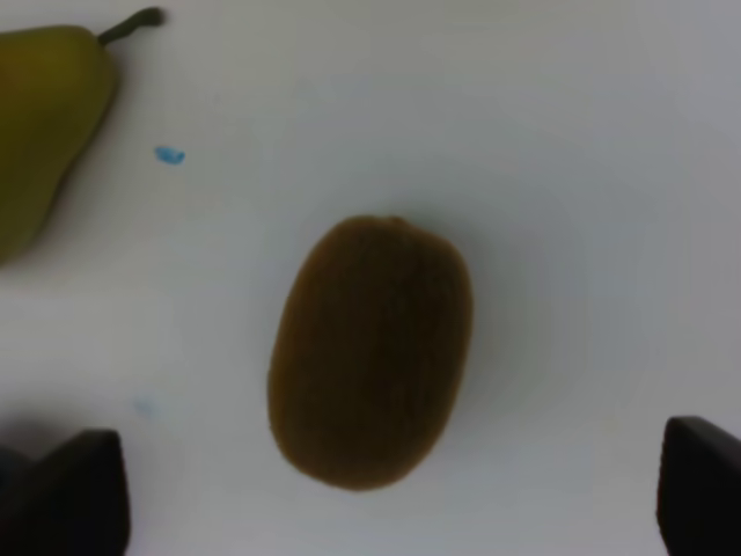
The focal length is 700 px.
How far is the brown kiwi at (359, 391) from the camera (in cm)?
19.7
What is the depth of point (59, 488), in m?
0.097
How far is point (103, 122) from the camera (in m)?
0.240
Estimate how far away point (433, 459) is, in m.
0.231
